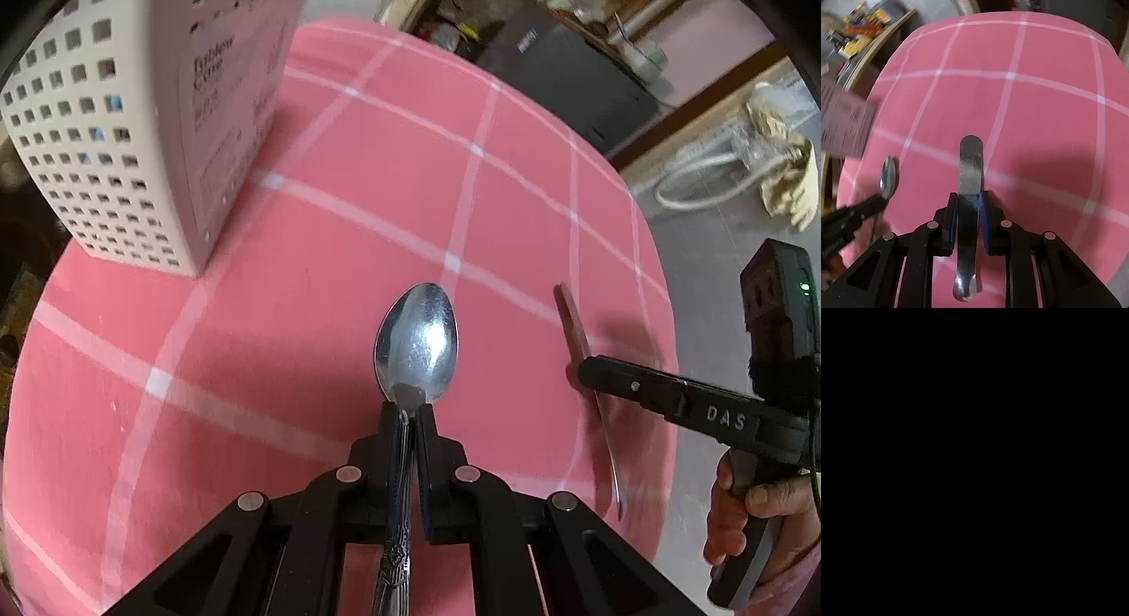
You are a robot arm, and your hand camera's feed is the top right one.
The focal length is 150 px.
What depth does the camera see pixel column 861, row 144 at?
A. 187 millimeters
B. 382 millimeters
C. 91 millimeters
A
Guess how far pixel column 887, row 205 is from the lens.
A. 81 millimeters
B. 156 millimeters
B
Find out if pixel column 965, row 275 is farther than 46 millimeters from the camera
A. Yes
B. No
A
Depth estimate for pixel column 1017, row 264, please.
A. 46 millimeters
B. 28 millimeters
A
depth of pixel column 864, row 140
A. 191 millimeters
B. 124 millimeters
A
What is the distance between the camera and pixel column 973, row 213?
A. 108 millimeters
B. 56 millimeters
A
